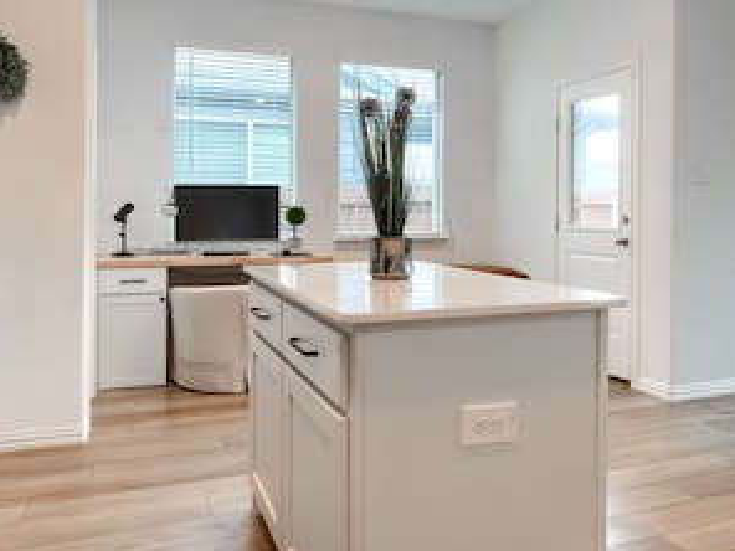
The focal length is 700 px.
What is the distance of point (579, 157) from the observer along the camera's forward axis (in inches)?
193

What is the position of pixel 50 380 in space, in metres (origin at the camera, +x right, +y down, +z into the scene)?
(-1.43, 0.46, 3.44)

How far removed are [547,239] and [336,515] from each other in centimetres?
400

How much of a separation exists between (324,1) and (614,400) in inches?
140

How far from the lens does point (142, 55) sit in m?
5.04

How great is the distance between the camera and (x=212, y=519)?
8.85 ft

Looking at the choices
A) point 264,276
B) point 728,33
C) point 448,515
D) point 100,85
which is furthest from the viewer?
point 100,85

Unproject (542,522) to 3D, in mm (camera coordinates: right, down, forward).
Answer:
(411, 561, 1643)

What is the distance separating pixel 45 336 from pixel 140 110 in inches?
87.2

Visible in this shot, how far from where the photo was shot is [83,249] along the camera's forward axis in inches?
134

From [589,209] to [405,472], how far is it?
3738mm

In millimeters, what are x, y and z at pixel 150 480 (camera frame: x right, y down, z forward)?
(-879, 829, 3097)

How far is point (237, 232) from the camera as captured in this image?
5137 mm

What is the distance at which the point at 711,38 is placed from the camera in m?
3.99

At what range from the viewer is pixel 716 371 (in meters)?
4.19

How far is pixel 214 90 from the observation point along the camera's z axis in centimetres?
525

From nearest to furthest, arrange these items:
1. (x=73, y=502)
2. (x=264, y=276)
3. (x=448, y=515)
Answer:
(x=448, y=515) < (x=264, y=276) < (x=73, y=502)

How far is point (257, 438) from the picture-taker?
261 cm

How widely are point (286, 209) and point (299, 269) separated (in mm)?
2915

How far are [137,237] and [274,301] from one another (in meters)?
3.32

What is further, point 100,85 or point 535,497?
point 100,85

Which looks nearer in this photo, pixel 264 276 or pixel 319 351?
pixel 319 351

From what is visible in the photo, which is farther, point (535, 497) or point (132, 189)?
point (132, 189)
